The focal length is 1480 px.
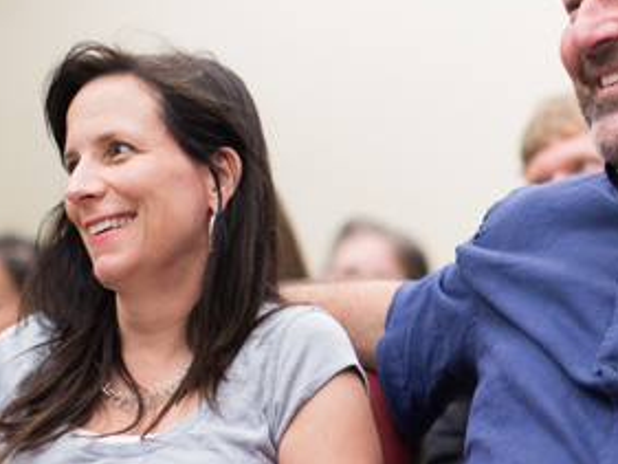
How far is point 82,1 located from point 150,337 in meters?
3.55

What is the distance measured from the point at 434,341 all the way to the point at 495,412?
16 cm

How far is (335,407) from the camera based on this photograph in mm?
1642

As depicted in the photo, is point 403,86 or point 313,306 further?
point 403,86

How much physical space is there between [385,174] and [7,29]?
1.37 meters

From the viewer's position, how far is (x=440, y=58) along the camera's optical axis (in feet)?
16.3

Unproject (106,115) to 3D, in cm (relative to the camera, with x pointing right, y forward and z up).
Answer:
(-23, 178, 14)

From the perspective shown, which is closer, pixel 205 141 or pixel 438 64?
pixel 205 141

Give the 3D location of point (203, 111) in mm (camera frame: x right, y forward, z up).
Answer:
(-122, 1791, 143)

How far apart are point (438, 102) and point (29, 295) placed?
3167 mm

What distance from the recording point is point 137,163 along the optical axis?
1.75 metres

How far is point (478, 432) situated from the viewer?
159 cm

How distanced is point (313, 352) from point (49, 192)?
12.0ft

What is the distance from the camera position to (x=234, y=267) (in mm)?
1794

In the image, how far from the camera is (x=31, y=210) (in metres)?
5.23

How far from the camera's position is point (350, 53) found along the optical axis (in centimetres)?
503

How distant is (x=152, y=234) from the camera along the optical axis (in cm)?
174

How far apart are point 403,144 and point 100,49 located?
3253 mm

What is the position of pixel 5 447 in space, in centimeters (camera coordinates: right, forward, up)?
(-34, 175, -24)

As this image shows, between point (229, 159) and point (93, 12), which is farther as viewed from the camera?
point (93, 12)

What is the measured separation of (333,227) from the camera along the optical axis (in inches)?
199
